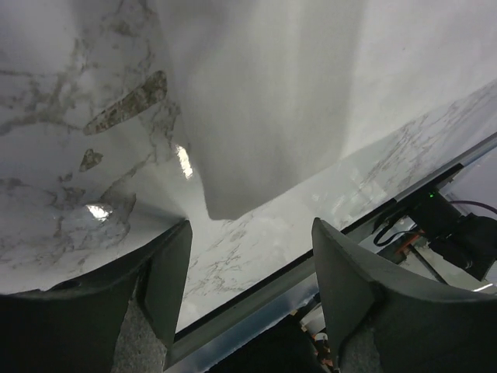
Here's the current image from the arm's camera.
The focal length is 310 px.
i need the depth for the marble at pixel 109,153
(Unit: mm)
Answer: 92
Left or right: which way must the jaws travel to line up with the marble at pixel 109,153?
Answer: left
